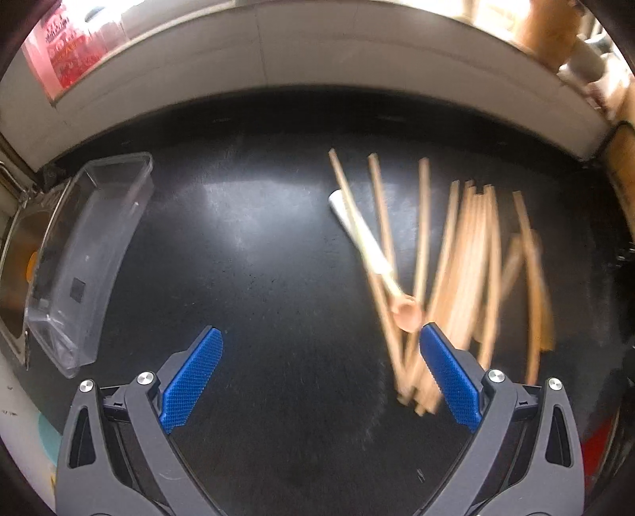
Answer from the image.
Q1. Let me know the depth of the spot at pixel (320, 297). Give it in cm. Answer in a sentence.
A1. In this image, the depth of the spot at pixel (320, 297) is roughly 21.0 cm.

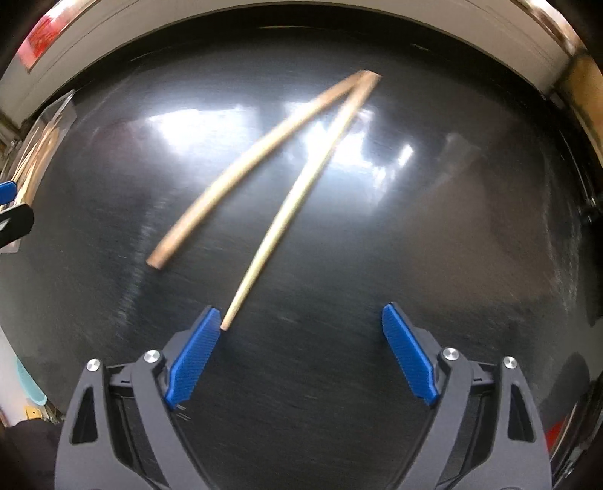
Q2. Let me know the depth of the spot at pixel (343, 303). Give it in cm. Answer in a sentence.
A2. In this image, the depth of the spot at pixel (343, 303) is roughly 12.0 cm.

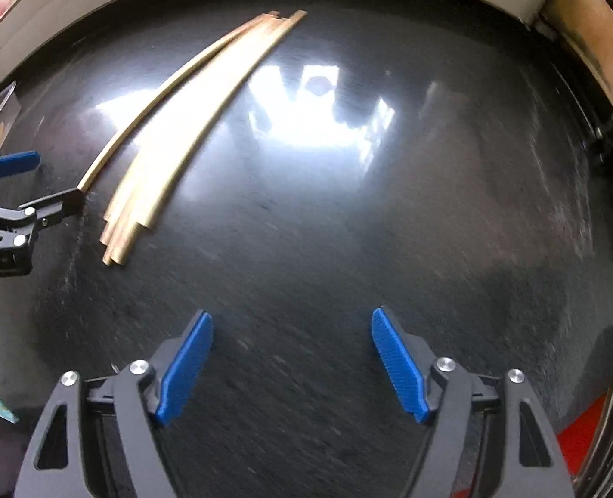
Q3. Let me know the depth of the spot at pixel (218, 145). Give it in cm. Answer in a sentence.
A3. In this image, the depth of the spot at pixel (218, 145) is roughly 14.5 cm.

